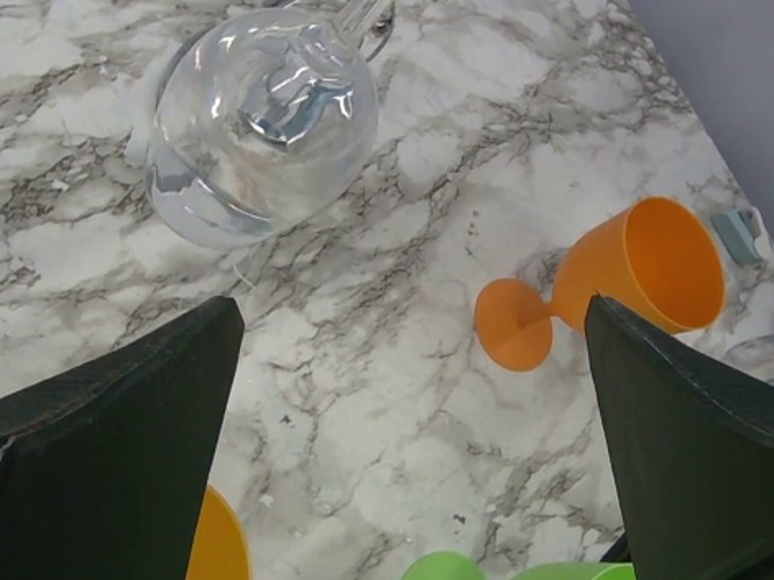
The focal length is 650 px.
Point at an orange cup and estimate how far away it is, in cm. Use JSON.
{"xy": [651, 258], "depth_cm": 42.9}
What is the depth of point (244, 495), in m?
0.371
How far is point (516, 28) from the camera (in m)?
0.644
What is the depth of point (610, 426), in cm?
13.1
